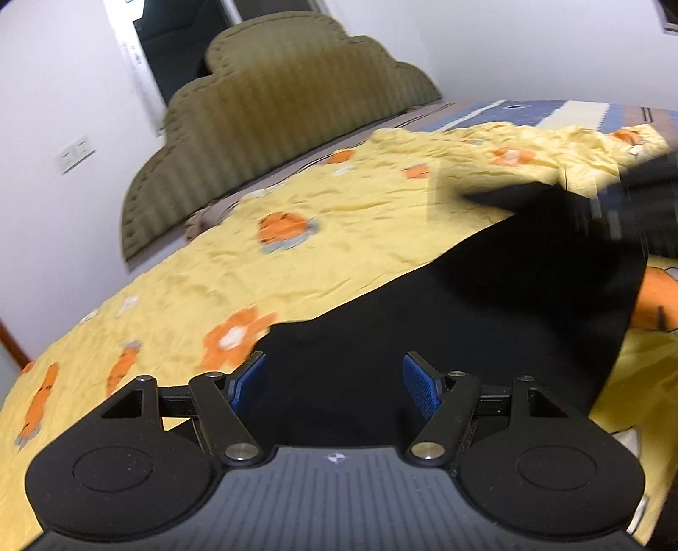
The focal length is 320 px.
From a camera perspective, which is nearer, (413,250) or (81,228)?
(413,250)

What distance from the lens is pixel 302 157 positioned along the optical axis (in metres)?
1.48

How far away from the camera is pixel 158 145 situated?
1.14 meters

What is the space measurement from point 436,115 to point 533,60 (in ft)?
2.70

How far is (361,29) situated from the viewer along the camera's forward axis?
1.46m

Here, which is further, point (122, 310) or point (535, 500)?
point (122, 310)

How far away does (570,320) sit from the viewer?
17.7 centimetres

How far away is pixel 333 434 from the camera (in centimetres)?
17.8

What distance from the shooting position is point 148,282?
605 millimetres

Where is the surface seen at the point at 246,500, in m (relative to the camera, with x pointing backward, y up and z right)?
(-0.044, -0.037, -0.015)

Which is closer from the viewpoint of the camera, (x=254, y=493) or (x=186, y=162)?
(x=254, y=493)

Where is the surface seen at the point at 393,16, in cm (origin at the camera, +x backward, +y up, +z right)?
(-154.9, 178.1, 38.7)

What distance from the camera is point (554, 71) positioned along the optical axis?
1177 mm

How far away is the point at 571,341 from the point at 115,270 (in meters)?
1.49

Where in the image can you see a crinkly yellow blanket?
[178,271]

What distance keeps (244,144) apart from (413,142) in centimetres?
84.1

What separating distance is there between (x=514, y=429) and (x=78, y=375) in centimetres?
57.9

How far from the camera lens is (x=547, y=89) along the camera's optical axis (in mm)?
1291
